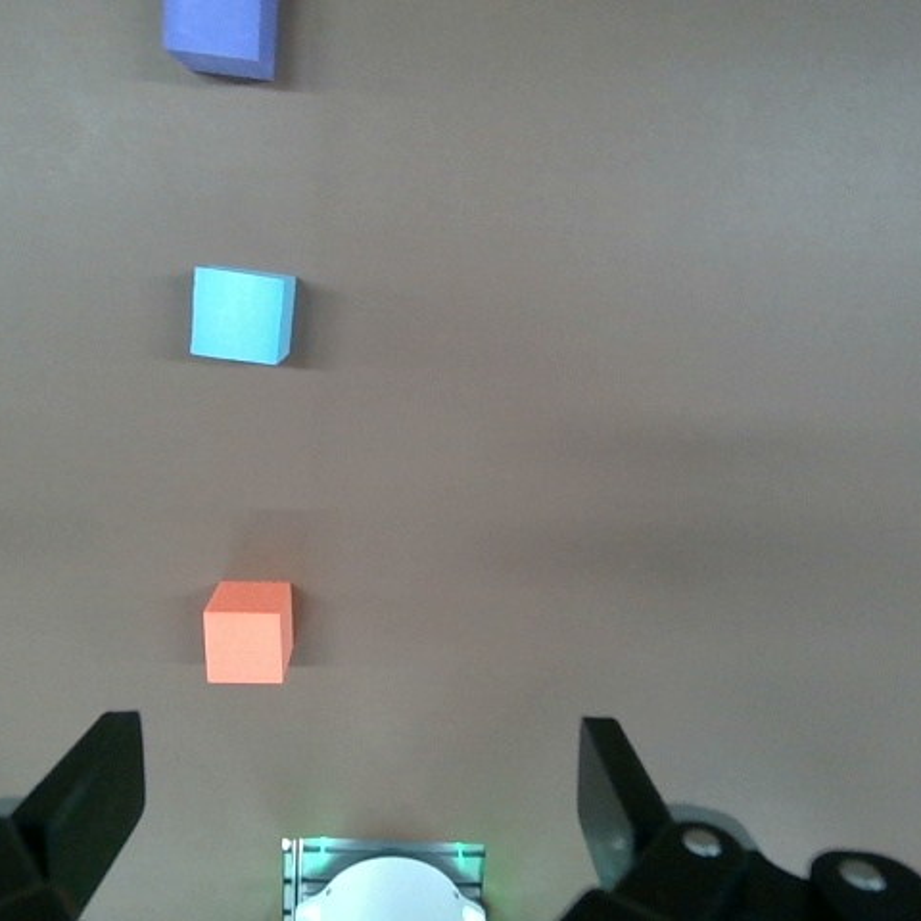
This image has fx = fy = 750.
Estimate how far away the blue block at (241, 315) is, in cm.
51.1
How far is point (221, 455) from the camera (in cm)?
60.2
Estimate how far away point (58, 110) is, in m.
0.527
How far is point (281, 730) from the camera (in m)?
0.675
